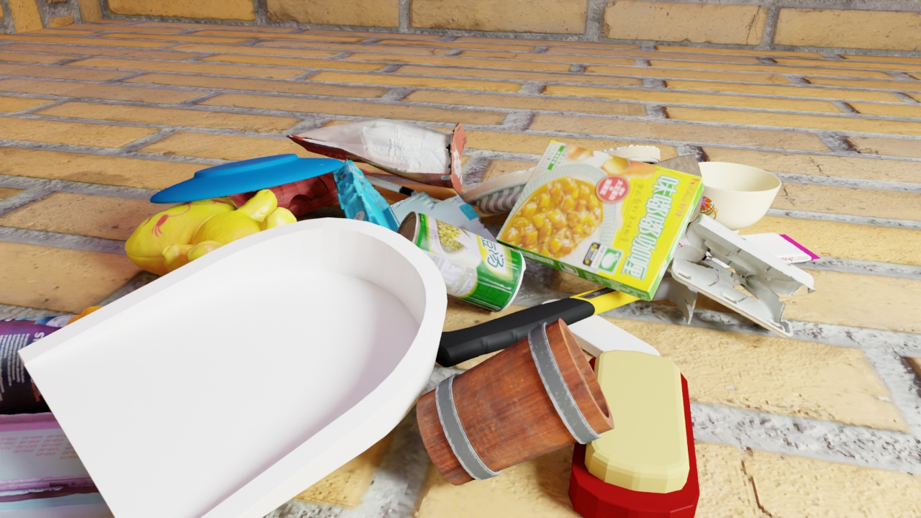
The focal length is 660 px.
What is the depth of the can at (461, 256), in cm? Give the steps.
Opposite edges: (398, 231), (522, 278)
True size ≈ 12.9 cm
Size in the image = √((522 − 398)² + (278 − 231)²) = 133 px
Depth = focal length × true size ÷ size in the image = 660 × 12.9 ÷ 133 = 64.0 cm
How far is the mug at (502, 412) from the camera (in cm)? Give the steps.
Opposite edges: (431, 462), (593, 370)
True size ≈ 13.0 cm
Size in the image = √((593 − 431)² + (462 − 370)²) = 186 px
Depth = focal length × true size ÷ size in the image = 660 × 13.0 ÷ 186 = 46.1 cm
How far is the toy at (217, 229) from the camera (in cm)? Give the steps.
Opposite edges: (128, 256), (276, 197)
True size ≈ 16.9 cm
Size in the image = √((276 − 128)² + (256 − 197)²) = 159 px
Depth = focal length × true size ÷ size in the image = 660 × 16.9 ÷ 159 = 70.2 cm
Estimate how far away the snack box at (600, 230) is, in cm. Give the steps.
Opposite edges: (524, 187), (678, 243)
True size ≈ 16.5 cm
Size in the image = √((678 − 524)² + (243 − 187)²) = 164 px
Depth = focal length × true size ÷ size in the image = 660 × 16.5 ÷ 164 = 66.4 cm
